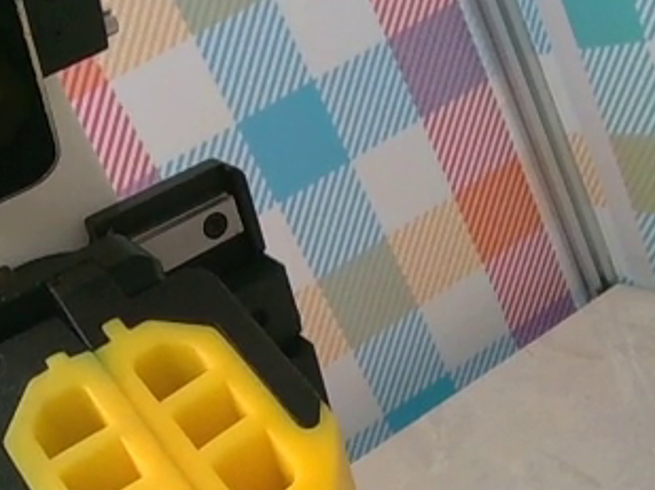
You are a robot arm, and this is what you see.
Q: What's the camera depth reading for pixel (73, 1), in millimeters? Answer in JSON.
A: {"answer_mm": 136}
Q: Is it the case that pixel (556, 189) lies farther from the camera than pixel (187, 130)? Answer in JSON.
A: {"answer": true}
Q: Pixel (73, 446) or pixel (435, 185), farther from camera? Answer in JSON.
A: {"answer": "pixel (435, 185)"}
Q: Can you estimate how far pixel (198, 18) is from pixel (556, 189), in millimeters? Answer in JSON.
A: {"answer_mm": 421}
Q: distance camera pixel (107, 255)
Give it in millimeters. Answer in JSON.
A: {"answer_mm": 151}
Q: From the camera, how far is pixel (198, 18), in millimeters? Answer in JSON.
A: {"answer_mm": 767}
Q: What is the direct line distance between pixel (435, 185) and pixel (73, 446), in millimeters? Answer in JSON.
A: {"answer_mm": 780}
